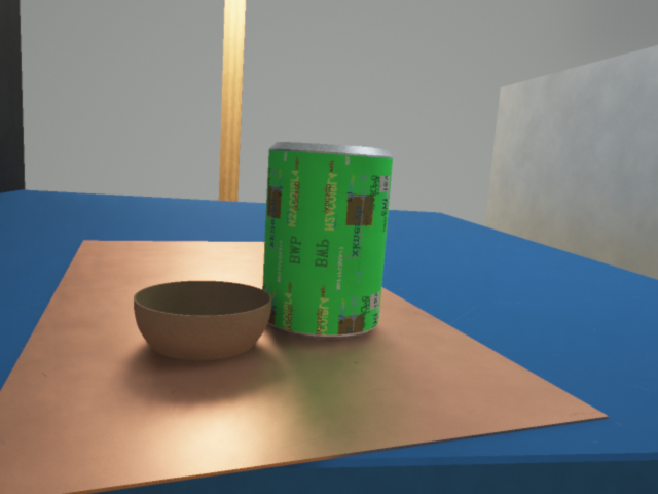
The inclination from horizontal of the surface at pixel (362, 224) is 90°.
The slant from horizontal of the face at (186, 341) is 72°.
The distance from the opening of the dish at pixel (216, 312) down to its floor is 2.1 cm.
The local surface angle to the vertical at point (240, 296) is 8°.
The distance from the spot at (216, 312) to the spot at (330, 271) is 7.8 cm.
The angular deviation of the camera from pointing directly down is 81°.
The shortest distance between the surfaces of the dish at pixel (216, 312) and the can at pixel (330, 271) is 0.5 cm.
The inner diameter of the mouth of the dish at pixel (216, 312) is 7.0 cm.
